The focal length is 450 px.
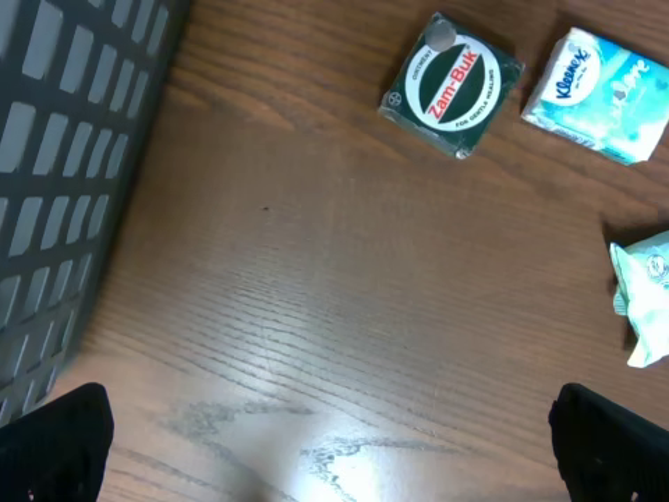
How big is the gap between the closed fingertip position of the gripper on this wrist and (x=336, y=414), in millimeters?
232

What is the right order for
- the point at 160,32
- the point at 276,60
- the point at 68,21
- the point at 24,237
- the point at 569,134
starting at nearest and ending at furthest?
1. the point at 68,21
2. the point at 24,237
3. the point at 160,32
4. the point at 569,134
5. the point at 276,60

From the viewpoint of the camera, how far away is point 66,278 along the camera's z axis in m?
0.24

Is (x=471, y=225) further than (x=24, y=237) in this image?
Yes

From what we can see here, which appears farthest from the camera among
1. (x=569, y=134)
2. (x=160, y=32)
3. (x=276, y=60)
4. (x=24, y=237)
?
(x=276, y=60)

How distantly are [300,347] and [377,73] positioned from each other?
18.9 centimetres

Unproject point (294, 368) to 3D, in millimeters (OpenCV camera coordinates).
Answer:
(-27, 81, 311)

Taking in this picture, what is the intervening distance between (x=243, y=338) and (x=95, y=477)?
0.22m

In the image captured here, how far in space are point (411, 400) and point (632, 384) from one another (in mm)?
147

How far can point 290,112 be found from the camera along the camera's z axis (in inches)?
11.67

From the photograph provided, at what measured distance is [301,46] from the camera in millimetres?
293

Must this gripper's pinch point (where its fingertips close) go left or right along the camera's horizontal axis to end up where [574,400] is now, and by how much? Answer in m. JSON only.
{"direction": "right", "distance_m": 0.049}

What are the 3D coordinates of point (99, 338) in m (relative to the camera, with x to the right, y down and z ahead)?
(-0.166, 0.061, 0.315)

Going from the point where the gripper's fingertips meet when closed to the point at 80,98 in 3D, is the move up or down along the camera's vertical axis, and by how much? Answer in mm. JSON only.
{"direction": "up", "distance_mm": 99}

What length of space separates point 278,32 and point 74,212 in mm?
169

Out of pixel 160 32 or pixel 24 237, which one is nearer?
pixel 24 237

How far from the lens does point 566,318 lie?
301 mm

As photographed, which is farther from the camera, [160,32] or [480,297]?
[480,297]

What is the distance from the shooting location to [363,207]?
30.0 cm

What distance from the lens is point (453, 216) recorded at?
0.30 metres

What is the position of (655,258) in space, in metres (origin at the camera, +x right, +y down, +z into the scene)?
(0.198, 0.005, 0.279)

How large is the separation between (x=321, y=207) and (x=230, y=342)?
0.11 meters

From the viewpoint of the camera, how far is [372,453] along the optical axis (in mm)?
314

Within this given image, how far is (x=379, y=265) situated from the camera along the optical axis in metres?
0.30

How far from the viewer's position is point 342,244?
0.30 metres

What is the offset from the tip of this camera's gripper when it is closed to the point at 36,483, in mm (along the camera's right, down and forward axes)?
(-48, 6, -19)

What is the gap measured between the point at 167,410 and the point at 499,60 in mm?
315
